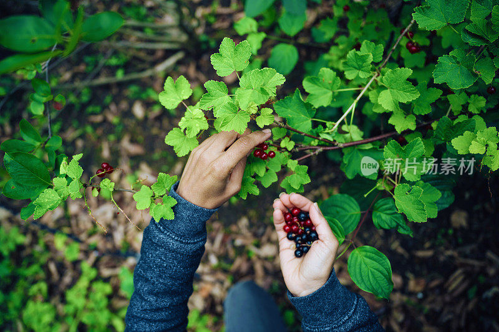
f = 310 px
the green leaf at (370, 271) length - 9.1 centimetres
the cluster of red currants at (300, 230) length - 7.9 centimetres
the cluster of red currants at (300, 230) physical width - 4.9 centimetres
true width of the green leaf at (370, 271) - 6.3 centimetres
